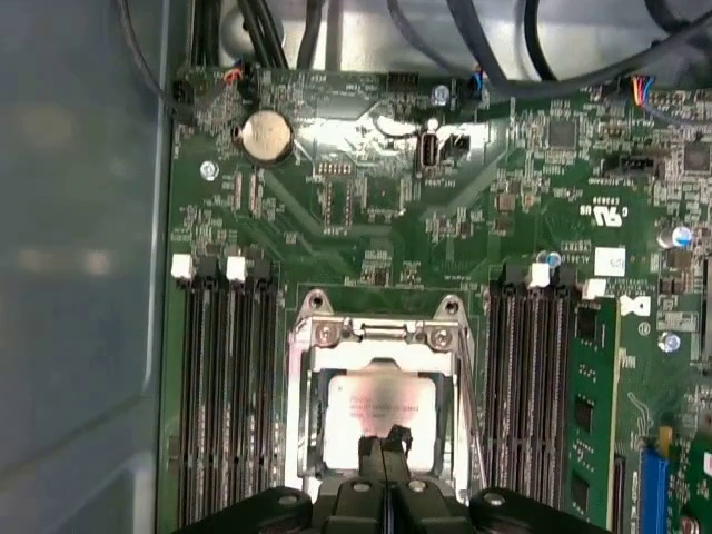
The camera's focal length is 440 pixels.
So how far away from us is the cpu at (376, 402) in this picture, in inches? 6.9 inches.
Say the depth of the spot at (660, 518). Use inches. 6.9 inches.
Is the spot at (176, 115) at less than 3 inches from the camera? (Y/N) N.
